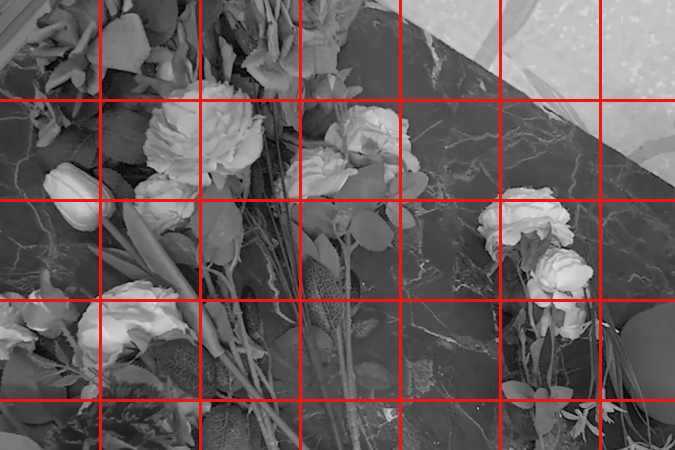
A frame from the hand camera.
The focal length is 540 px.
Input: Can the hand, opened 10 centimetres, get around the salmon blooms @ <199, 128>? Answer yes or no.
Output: Yes.
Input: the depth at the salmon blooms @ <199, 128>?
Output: 31.7 centimetres.
